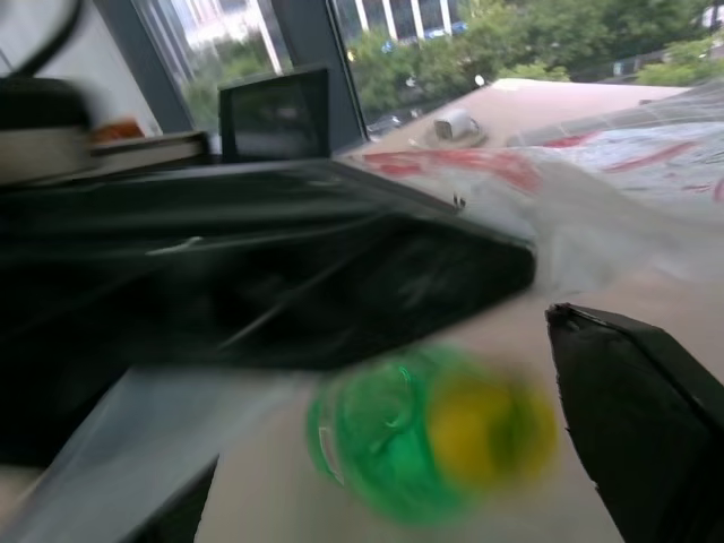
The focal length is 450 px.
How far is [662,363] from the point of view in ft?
0.21

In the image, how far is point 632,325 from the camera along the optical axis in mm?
75

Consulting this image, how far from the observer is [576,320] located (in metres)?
0.09

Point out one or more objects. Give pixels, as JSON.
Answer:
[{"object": "green bottle", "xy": [425, 447]}]

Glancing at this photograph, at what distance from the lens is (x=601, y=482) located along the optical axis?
0.252 ft

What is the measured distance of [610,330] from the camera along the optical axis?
7.5 cm

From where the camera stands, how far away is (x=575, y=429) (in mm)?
85

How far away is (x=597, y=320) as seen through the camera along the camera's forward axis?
0.08 metres

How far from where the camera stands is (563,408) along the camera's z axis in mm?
90
